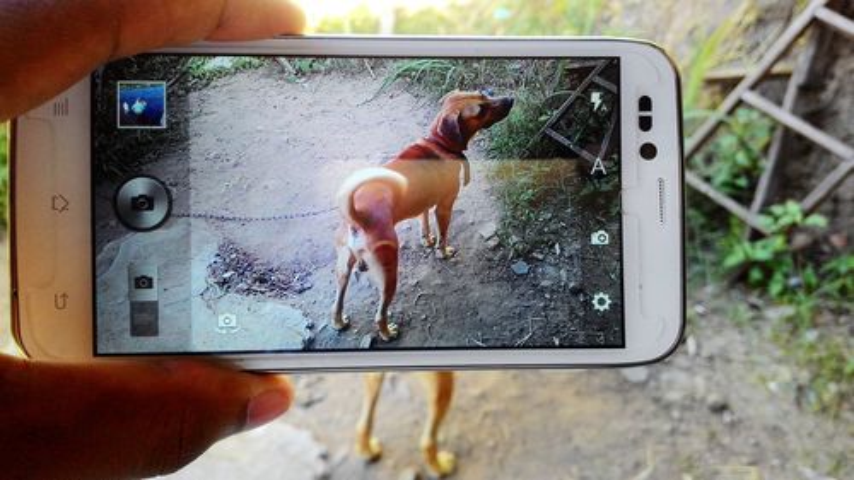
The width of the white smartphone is seven centimetres.
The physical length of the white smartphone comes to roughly fourteen centimetres.
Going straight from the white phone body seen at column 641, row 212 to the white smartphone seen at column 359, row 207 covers six centimetres.
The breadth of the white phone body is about seven centimetres.
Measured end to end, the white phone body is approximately fourteen centimetres.
